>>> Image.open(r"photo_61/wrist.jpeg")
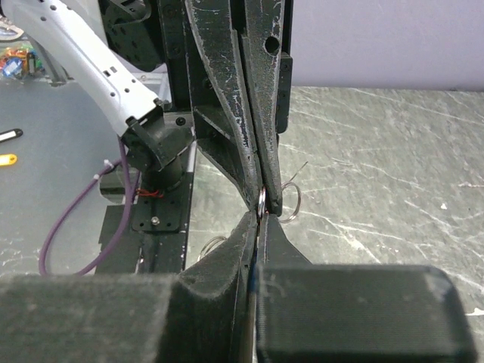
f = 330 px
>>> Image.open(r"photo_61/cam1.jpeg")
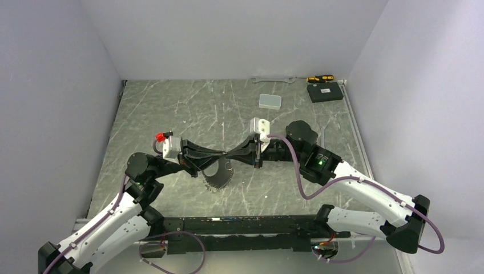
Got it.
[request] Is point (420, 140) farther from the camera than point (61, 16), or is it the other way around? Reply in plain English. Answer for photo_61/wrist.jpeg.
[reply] Point (420, 140) is the farther one.
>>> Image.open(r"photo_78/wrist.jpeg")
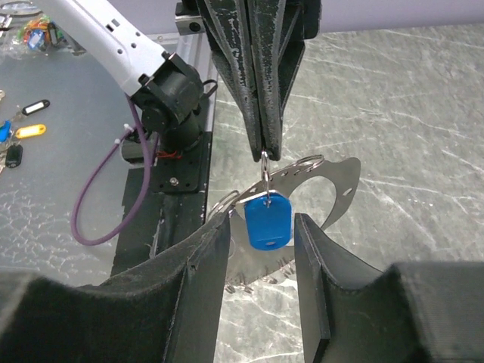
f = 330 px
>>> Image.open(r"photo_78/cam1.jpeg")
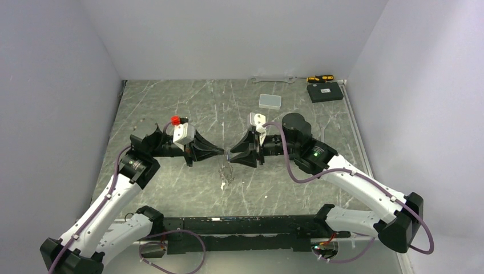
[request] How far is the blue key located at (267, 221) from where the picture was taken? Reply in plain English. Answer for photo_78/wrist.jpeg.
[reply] It's 147 mm away.
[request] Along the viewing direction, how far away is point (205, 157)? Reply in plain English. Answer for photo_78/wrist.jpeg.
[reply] Approximately 530 mm.
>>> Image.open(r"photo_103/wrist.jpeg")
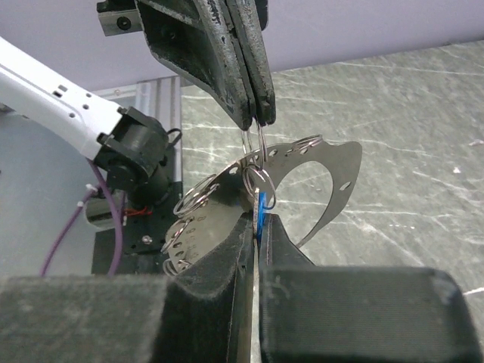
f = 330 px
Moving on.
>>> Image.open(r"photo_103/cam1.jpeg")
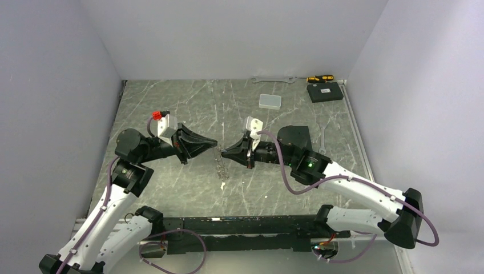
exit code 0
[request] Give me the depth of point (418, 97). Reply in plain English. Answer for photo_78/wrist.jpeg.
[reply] About 540 mm.
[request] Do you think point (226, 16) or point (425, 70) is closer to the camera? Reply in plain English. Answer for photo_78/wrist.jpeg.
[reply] Looks like point (226, 16).
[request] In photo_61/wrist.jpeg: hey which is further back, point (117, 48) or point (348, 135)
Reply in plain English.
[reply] Point (348, 135), by depth.
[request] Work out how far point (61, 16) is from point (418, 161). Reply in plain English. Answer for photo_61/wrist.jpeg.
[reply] I'd say 606 mm.
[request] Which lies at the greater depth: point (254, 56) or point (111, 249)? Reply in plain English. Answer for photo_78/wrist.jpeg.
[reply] Point (111, 249) is the more distant one.
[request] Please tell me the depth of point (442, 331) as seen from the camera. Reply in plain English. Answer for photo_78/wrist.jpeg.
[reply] It's roughly 28 mm from the lens.
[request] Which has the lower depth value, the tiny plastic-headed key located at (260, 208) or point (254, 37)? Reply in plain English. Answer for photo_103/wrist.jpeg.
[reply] The nearer one is point (254, 37).
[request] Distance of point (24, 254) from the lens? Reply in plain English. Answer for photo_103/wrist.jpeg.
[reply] It's 499 mm away.
